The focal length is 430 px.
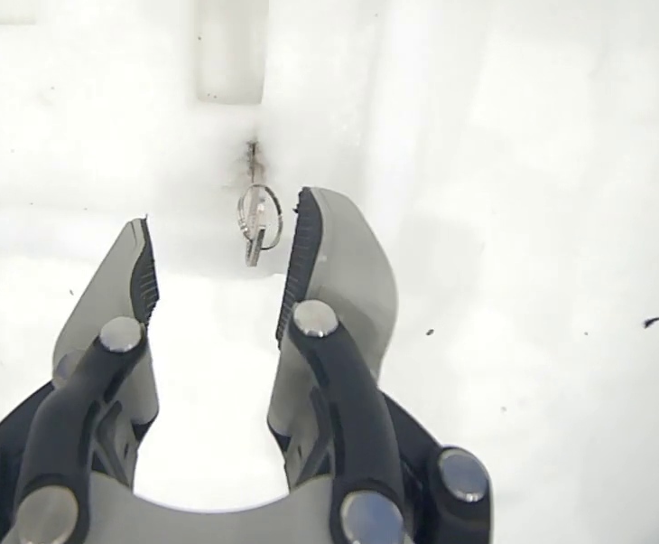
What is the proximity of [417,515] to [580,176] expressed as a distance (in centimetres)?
15.4

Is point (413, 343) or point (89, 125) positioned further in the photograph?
point (413, 343)

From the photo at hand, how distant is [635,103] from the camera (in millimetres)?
169

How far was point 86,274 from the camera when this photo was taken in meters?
0.193

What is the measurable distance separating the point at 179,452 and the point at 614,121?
272mm

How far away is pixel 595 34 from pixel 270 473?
0.266m

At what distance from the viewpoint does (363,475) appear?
0.069 meters

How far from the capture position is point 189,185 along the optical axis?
0.146 meters

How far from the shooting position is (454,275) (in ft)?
0.666

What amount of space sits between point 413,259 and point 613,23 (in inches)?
4.27

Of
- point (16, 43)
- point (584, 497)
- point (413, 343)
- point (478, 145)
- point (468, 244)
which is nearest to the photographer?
point (16, 43)

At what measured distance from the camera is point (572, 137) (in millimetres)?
174

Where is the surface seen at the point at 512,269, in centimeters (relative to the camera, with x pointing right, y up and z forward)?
(7.6, 0.1, 20.3)

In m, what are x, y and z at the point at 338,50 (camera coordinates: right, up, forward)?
(0.003, 0.064, 0.123)

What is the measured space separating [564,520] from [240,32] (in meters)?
0.325

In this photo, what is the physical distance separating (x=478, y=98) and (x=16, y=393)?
0.288 meters

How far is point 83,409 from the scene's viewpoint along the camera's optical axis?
68 mm

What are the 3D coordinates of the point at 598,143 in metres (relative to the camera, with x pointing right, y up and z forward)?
(0.098, 0.048, 0.176)

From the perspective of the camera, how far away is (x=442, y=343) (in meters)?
0.223

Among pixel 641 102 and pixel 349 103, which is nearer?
pixel 349 103

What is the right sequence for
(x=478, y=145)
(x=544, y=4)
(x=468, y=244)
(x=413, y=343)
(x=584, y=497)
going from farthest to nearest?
(x=584, y=497) → (x=413, y=343) → (x=468, y=244) → (x=478, y=145) → (x=544, y=4)

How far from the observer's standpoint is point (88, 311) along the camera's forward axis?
0.089 meters
